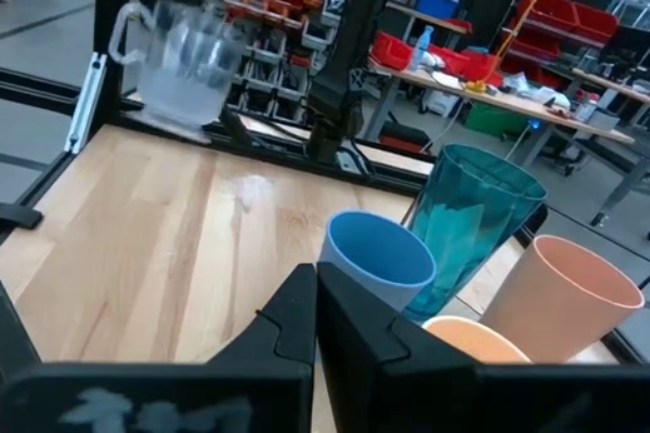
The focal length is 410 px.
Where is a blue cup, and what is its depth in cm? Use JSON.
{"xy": [373, 249], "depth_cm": 32.4}
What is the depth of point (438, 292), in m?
0.377
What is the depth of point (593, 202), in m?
3.527
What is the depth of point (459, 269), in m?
0.357
